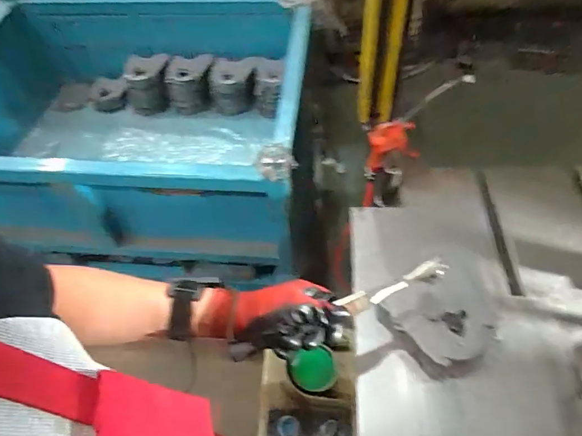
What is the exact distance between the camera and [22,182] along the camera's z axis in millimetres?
876

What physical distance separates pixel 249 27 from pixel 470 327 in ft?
3.498

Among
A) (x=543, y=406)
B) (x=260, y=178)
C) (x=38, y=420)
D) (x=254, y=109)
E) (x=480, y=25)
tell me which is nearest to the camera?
(x=38, y=420)

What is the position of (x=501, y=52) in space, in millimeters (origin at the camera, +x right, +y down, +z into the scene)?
(1067, -836, 2071)

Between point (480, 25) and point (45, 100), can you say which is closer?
point (45, 100)

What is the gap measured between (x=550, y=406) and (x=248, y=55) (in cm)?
121.2

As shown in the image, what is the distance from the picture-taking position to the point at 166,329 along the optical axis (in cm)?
42.2

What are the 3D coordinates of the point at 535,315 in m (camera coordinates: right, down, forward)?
(0.336, 0.135, 0.557)

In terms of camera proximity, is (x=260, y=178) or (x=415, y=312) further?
(x=260, y=178)

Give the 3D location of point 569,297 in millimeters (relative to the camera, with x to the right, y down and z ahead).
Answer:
(387, 111, 563)

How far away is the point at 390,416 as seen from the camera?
0.508 metres

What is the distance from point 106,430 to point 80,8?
4.120 feet

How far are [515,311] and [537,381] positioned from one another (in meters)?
0.096

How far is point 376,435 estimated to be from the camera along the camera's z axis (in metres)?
0.501

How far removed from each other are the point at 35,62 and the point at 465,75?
1.882 m

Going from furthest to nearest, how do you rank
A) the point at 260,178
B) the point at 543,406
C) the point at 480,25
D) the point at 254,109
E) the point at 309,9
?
the point at 480,25, the point at 254,109, the point at 309,9, the point at 260,178, the point at 543,406

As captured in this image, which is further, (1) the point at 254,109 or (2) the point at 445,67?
(2) the point at 445,67

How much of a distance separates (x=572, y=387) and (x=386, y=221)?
32.9cm

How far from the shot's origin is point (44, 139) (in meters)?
1.189

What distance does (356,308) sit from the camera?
452 mm

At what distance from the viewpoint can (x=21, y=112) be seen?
115.5 cm

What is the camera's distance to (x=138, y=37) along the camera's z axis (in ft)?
4.056

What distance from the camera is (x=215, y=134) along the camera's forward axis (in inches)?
48.37
